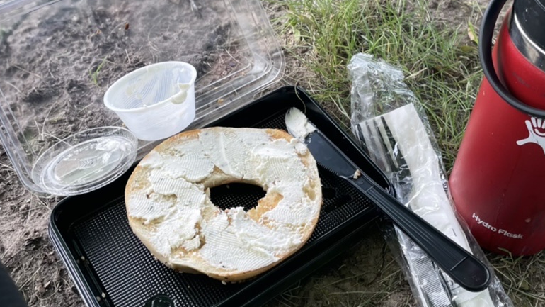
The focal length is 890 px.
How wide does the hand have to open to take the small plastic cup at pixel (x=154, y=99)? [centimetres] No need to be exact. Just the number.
5
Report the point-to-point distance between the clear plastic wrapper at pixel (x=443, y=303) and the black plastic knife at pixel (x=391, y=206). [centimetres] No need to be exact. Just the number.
6
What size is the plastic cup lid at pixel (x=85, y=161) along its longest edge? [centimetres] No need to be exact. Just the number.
7
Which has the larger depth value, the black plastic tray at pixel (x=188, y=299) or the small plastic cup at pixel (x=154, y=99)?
small plastic cup
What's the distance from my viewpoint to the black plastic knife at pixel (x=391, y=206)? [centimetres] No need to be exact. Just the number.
50
